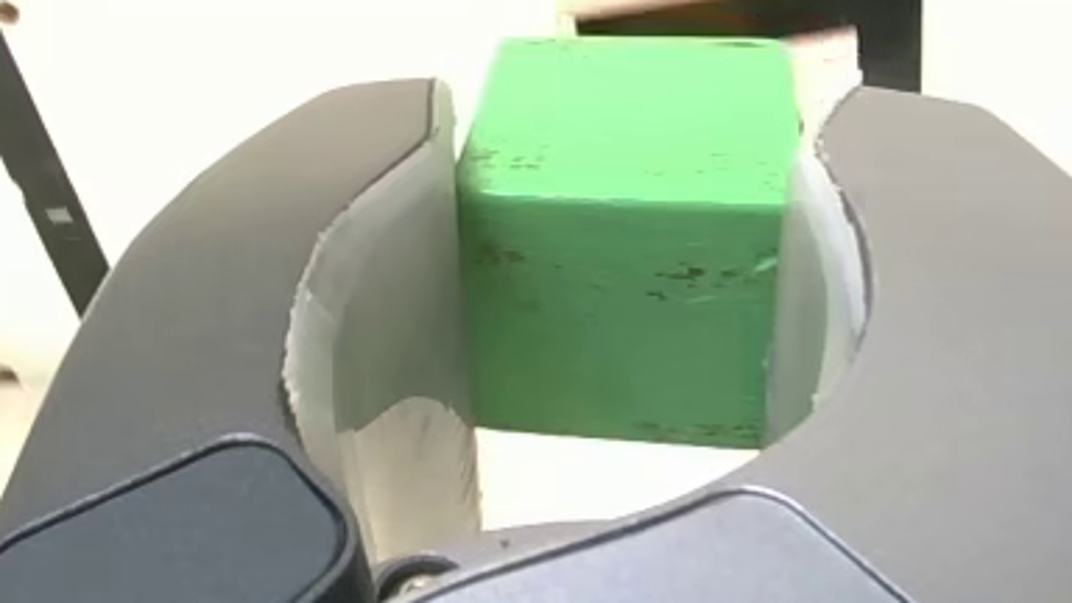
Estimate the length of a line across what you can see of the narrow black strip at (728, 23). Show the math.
Real span ≈ 9.7 cm
Endpoints: (579, 20), (919, 29)
Apparent span = √((919 - 579)² + (29 - 20)²) = 340 px
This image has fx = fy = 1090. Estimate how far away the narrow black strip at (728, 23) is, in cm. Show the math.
Distance from the camera = focal length · real span / apparent span = 1090 · 9.7 / 340 = 31.1 cm
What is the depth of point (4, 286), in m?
0.383
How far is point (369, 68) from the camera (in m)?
0.329
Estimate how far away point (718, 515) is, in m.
0.061
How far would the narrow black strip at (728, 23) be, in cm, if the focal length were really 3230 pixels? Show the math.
Distance from the camera = focal length · real span / apparent span = 3230 · 9.7 / 340 = 92.1 cm
